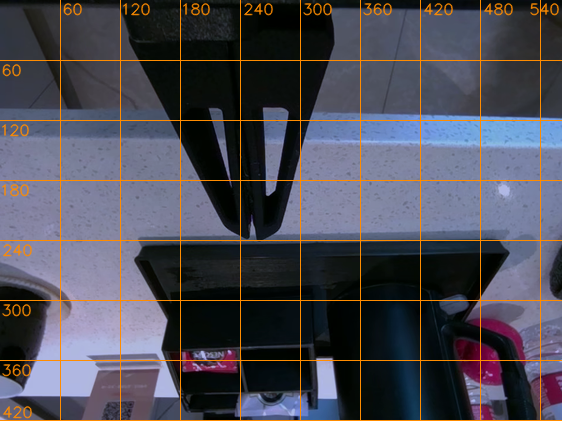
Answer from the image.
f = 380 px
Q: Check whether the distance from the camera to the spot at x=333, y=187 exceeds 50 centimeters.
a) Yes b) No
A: b) No
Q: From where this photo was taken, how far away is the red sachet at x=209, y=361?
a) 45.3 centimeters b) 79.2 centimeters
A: a) 45.3 centimeters
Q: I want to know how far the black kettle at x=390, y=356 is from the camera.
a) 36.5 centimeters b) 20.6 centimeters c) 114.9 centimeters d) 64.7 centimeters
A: a) 36.5 centimeters
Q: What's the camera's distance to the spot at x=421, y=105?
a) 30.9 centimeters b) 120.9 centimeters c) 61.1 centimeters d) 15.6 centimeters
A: b) 120.9 centimeters
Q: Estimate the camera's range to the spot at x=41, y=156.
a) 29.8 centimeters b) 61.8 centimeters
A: a) 29.8 centimeters
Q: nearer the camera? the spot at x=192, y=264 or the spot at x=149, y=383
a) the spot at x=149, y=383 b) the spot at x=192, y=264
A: b) the spot at x=192, y=264
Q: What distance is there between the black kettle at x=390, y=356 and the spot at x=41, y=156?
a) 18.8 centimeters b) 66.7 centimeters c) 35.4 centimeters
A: c) 35.4 centimeters
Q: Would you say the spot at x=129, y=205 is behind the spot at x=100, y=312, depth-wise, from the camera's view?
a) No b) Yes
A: a) No
